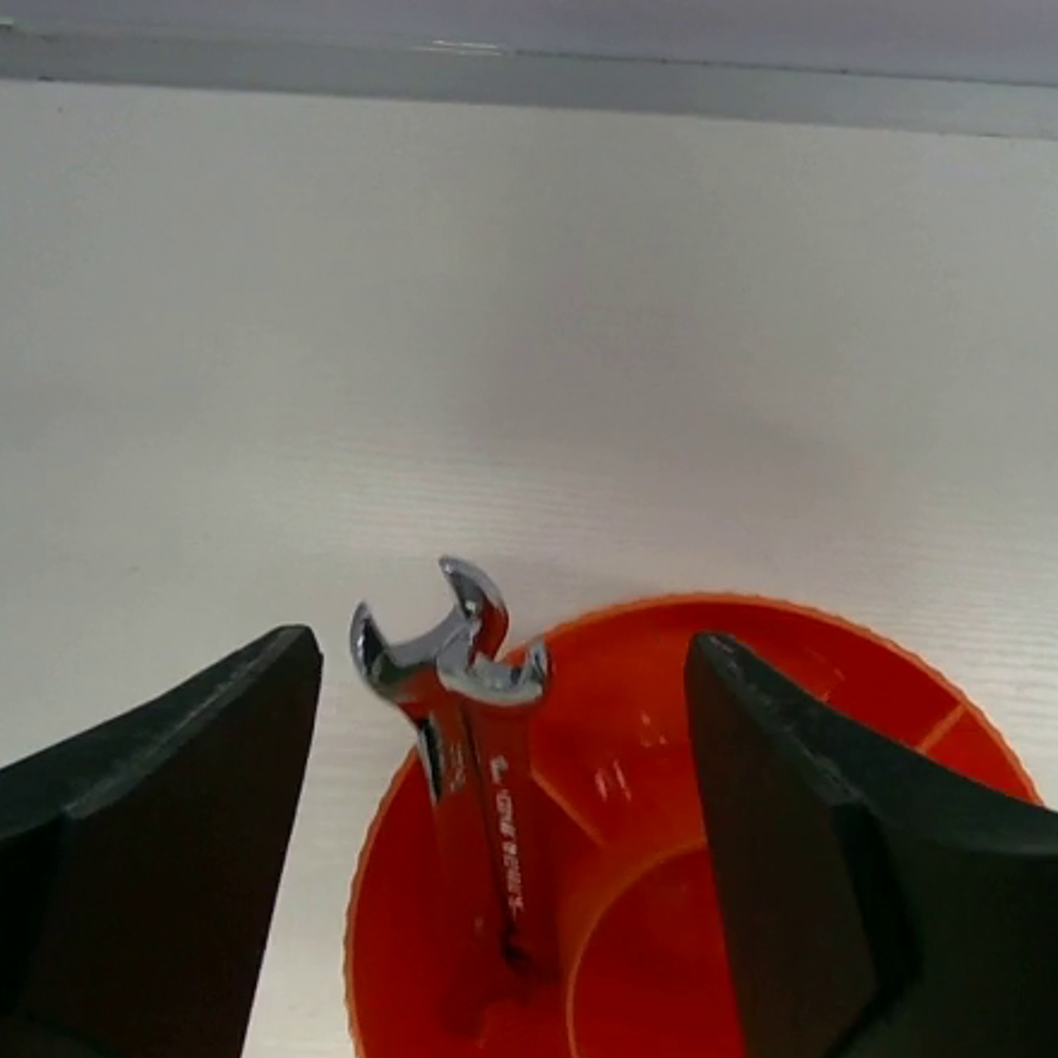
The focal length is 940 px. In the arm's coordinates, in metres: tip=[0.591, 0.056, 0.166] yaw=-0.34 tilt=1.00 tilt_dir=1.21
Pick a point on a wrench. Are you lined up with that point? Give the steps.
Wrench: at (466, 701)
Spot straight below the gripper: (500, 649)
Offset right in the picture ≈ -0.006 m
Offset up in the picture ≈ -0.010 m
Picture right, in the arm's axes = (cos(yaw), sin(yaw)) = (cos(-0.34), sin(-0.34)) = (0.943, -0.333)
Picture up, in the arm's axes = (-sin(yaw), cos(yaw)) = (0.333, 0.943)
Move = offset right × picture right + offset up × picture up = -0.006 × (0.943, -0.333) + (-0.010) × (0.333, 0.943) = (-0.009, -0.007) m
Target = tip + move = (0.591, 0.056) + (-0.009, -0.007) = (0.582, 0.049) m
Distance to move = √((-0.009)² + (-0.007)²) = 0.011 m
Lined up (within 0.02 m)? 0.011 < 0.02, so yes
